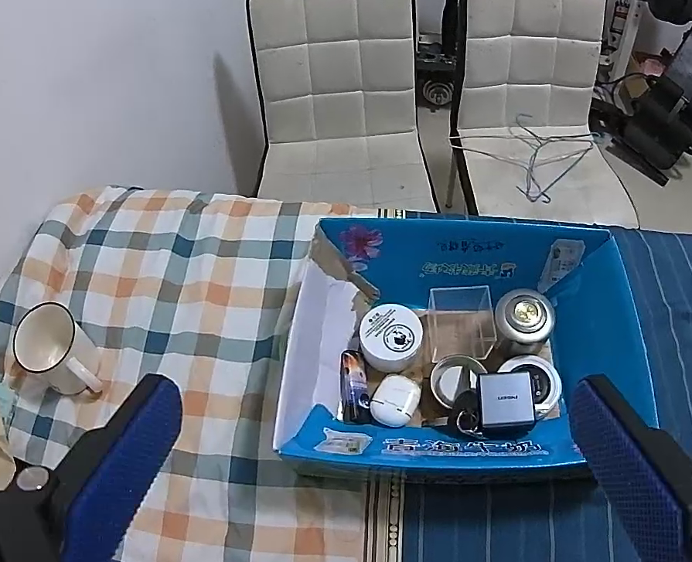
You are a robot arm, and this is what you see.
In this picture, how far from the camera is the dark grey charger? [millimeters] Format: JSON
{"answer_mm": 434}
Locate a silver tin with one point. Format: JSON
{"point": [524, 320]}
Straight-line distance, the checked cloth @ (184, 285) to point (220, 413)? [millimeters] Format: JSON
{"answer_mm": 186}
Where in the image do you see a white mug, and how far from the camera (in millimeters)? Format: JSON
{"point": [49, 347], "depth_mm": 510}
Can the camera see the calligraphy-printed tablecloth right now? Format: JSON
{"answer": false}
